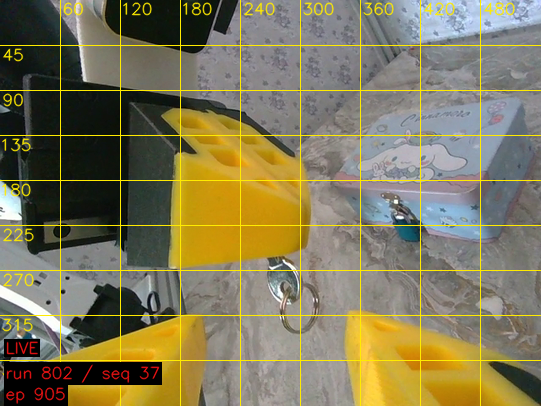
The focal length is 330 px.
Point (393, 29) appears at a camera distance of 29 inches.
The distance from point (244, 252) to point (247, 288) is 17 inches.
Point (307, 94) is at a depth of 30 inches.
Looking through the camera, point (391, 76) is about 27 inches away.
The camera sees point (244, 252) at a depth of 4 inches.
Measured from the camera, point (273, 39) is 27 inches away.
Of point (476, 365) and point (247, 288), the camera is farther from point (247, 288).
